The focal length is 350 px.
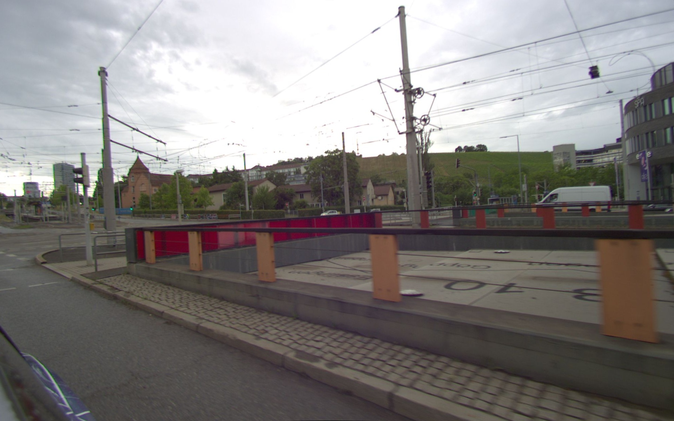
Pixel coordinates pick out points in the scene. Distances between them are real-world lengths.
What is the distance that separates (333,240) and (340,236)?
0.42m

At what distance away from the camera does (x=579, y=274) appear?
5900mm

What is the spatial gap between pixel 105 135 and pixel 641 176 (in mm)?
66668

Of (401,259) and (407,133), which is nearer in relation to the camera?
(401,259)

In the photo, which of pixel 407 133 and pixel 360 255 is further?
pixel 407 133

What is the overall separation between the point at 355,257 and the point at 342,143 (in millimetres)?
22608

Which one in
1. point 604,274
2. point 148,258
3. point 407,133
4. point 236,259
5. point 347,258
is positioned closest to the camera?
point 604,274

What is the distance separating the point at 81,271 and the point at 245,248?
13.0 ft

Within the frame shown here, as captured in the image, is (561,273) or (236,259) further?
(236,259)

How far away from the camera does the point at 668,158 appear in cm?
4556

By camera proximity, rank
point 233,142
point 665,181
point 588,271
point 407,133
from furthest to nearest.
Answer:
point 665,181 > point 233,142 > point 407,133 > point 588,271

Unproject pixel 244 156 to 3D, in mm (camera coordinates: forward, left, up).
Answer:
(67420, 16834, 9932)

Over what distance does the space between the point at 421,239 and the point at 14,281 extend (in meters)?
11.6

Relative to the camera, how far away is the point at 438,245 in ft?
41.2

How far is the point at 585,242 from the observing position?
978cm

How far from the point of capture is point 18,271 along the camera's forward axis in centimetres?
955

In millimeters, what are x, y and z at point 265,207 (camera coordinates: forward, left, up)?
(71514, 13564, 422)

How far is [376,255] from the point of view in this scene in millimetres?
11380

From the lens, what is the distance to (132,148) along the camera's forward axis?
2233 centimetres

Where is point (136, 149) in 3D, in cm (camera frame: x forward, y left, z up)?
(2263, 1260, 373)

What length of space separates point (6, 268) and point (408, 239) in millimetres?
12881

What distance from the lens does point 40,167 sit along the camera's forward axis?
27.3m

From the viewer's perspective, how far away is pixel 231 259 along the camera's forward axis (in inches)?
366
